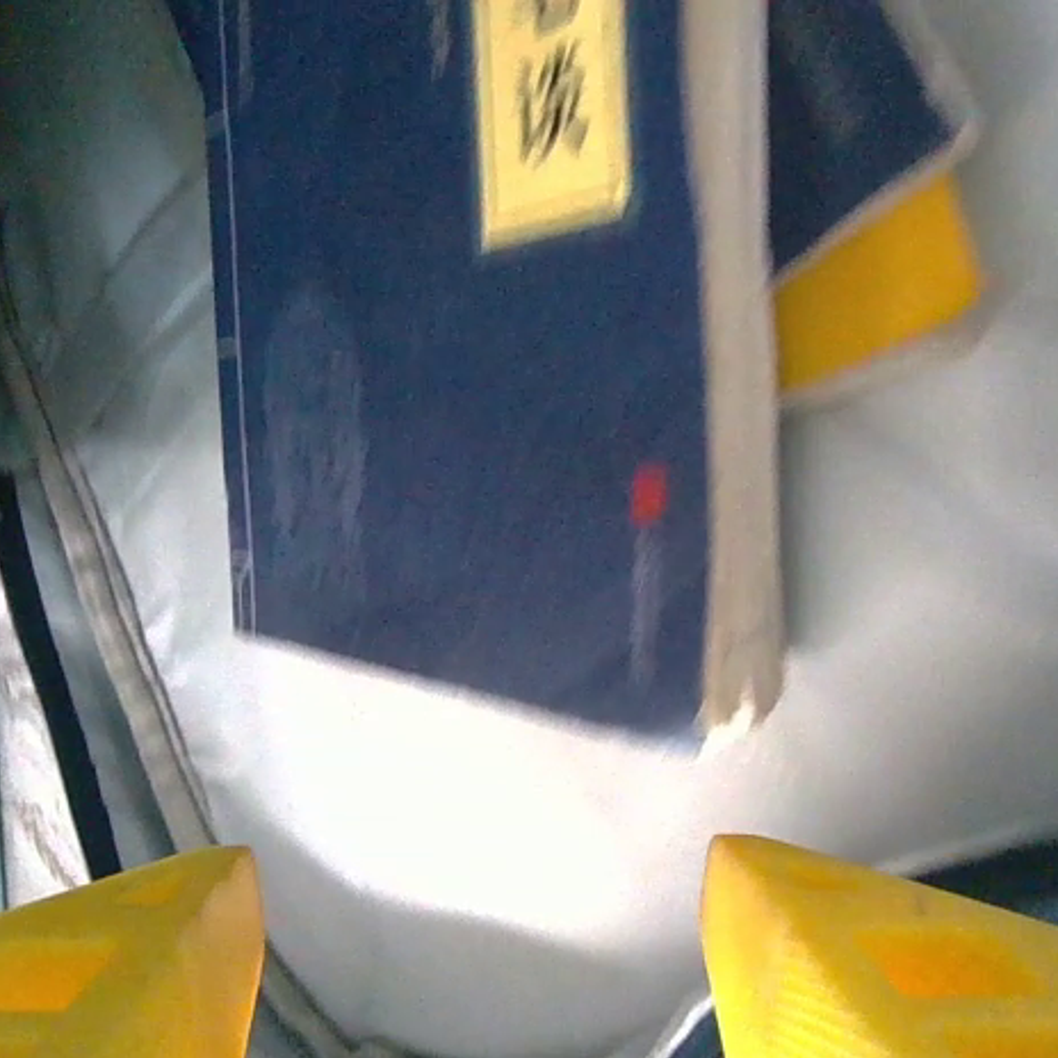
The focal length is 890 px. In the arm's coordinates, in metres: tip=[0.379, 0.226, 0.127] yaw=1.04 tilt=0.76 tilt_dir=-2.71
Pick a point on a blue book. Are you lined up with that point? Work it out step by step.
Blue book: at (450, 436)
Spot straight below the gripper: (776, 725)
Offset right in the image ≈ -0.043 m
Offset up in the image ≈ 0.054 m
Image right, in the arm's axes = (cos(yaw), sin(yaw)) = (cos(1.04), sin(1.04)) = (0.506, 0.862)
Image up, in the arm's axes = (-sin(yaw), cos(yaw)) = (-0.862, 0.506)
Move = offset right · image right + offset up · image up = -0.043 · (0.506, 0.862) + 0.054 · (-0.862, 0.506) = (-0.068, -0.010) m
Target = tip + move = (0.379, 0.226) + (-0.068, -0.010) = (0.311, 0.216) m
Distance to move = √((-0.068)² + (-0.010)²) = 0.069 m
Lined up (within 0.02 m)? 0.069 ≥ 0.02, so no
